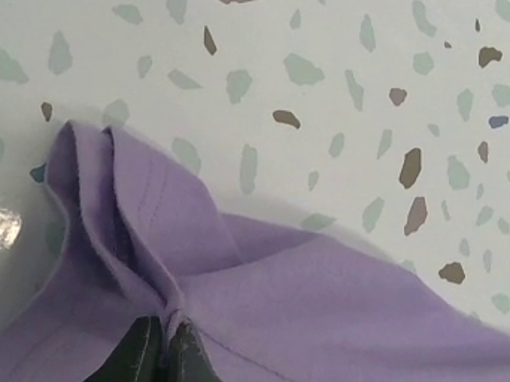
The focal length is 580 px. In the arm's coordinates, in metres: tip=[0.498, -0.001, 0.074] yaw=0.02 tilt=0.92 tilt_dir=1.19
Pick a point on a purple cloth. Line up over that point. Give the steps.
Purple cloth: at (343, 352)
Where the gripper would land: (99, 307)
Gap right in the picture ≈ 0.107 m
Gap up in the picture ≈ -0.026 m
Picture right, in the arm's axes = (cos(yaw), sin(yaw)) = (cos(0.02), sin(0.02)) = (1.000, 0.020)
Picture up, in the arm's axes = (-sin(yaw), cos(yaw)) = (-0.020, 1.000)
Move = gap right * picture right + gap up * picture up = 0.107 * (1.000, 0.020) + (-0.026) * (-0.020, 1.000) = (0.108, -0.024) m
Target = tip + move = (0.498, -0.001) + (0.108, -0.024) = (0.606, -0.025) m
Distance to move = sqrt(0.108^2 + (-0.024)^2) = 0.111 m
Already lined up (within 0.02 m)? 0.111 >= 0.02, so no
